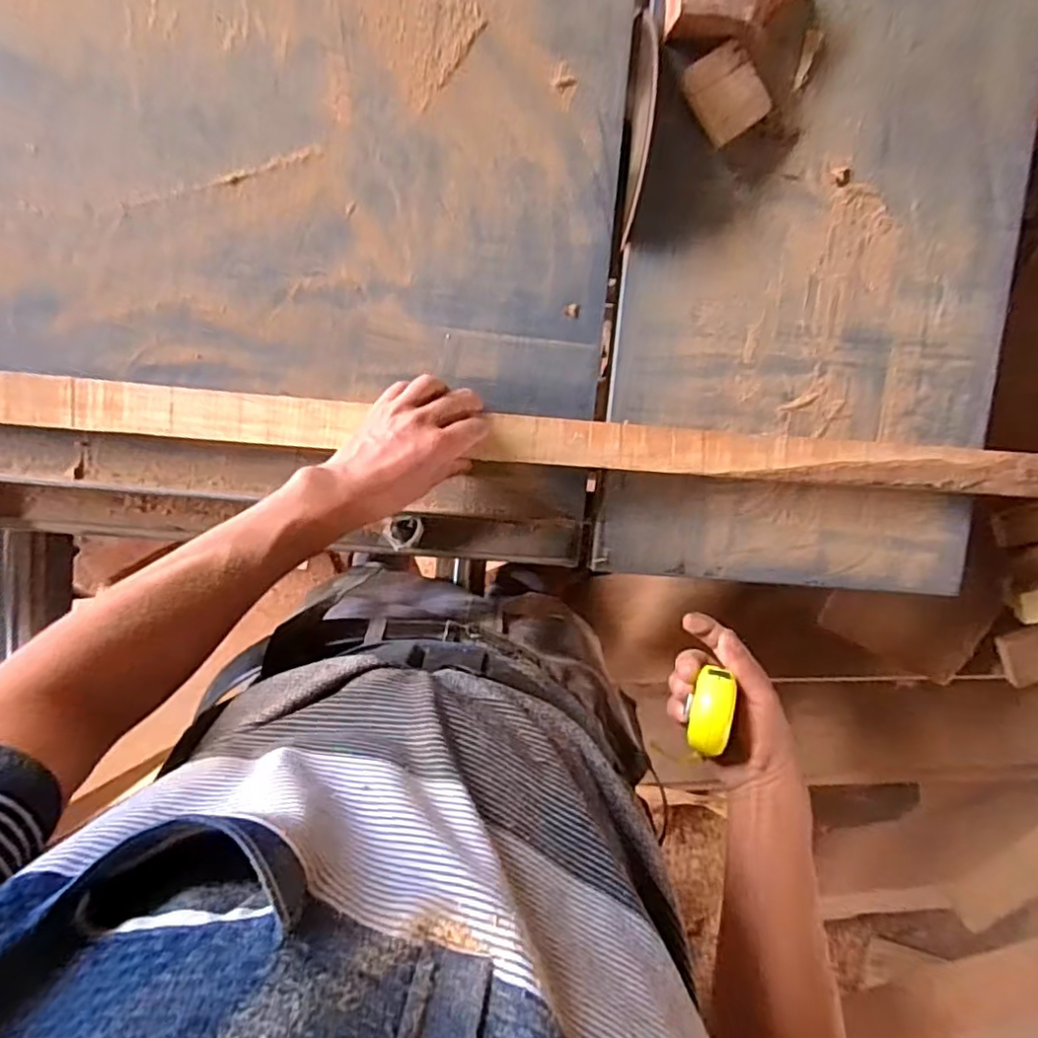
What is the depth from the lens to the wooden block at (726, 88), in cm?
57.5
